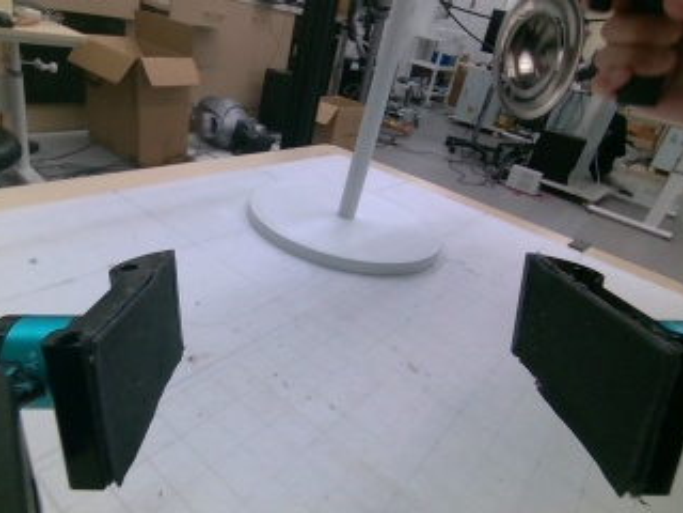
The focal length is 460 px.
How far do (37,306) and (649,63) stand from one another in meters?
0.411

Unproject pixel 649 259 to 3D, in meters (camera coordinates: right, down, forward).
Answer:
(1.652, 0.017, 2.626)

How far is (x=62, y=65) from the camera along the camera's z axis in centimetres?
206.5

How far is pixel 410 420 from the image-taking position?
273 millimetres

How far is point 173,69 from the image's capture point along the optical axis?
6.355 feet

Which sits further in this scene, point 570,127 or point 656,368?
point 570,127

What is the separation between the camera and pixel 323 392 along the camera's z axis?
275 mm

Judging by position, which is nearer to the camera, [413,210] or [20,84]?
[413,210]

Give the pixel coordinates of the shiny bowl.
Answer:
(536, 52)

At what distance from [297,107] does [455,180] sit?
1.812 meters

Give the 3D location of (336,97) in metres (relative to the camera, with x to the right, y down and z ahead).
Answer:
(-0.038, -0.977, 2.842)

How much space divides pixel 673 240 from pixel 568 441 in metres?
3.392

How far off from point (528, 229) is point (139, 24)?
2.345 m

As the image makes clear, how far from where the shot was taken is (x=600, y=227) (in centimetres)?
294.0

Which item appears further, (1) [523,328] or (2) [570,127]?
(2) [570,127]

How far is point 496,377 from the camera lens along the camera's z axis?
32.8 cm

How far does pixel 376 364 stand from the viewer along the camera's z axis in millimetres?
310

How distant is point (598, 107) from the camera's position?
3251mm
